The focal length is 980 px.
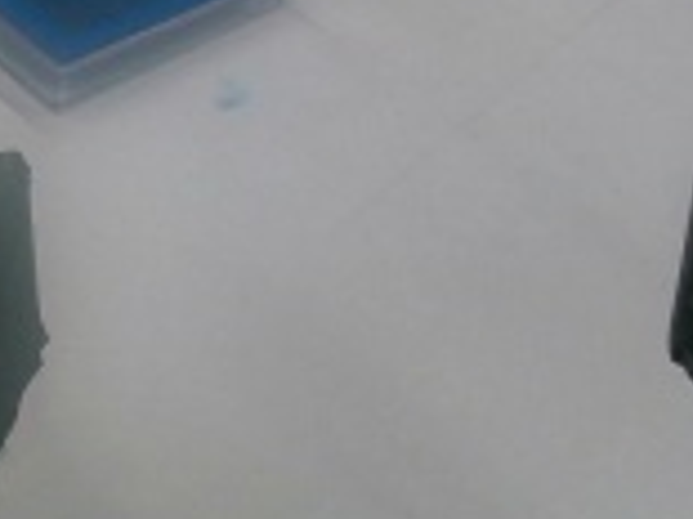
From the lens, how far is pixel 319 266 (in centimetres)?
22.0

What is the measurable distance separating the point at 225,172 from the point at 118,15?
0.158ft

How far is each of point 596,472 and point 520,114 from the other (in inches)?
4.49

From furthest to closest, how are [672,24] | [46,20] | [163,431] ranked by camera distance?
[672,24], [46,20], [163,431]

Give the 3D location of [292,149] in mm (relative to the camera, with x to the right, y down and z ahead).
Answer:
(-14, -28, 243)

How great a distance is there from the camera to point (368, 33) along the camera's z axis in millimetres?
287

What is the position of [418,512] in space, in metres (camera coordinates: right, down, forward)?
(0.013, 0.047, 0.188)

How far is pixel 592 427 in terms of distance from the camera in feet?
0.703

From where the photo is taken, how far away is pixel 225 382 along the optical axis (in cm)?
19.3

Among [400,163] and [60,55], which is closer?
[60,55]

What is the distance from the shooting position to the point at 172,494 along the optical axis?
0.572 feet

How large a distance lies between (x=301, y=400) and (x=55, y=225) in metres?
0.064

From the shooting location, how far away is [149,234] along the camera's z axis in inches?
8.29

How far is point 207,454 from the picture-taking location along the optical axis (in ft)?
0.595

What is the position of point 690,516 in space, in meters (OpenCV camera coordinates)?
(0.069, 0.052, 0.207)

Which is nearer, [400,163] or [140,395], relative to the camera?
[140,395]

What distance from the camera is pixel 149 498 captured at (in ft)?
0.566

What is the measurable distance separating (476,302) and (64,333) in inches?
3.68

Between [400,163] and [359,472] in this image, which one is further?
[400,163]

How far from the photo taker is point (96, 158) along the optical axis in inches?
8.70

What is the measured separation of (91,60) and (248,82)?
4.7 centimetres

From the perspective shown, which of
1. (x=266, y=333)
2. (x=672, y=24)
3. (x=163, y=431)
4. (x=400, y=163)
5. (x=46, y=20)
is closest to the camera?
(x=163, y=431)

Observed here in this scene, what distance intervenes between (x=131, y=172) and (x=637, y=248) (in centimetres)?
13.1
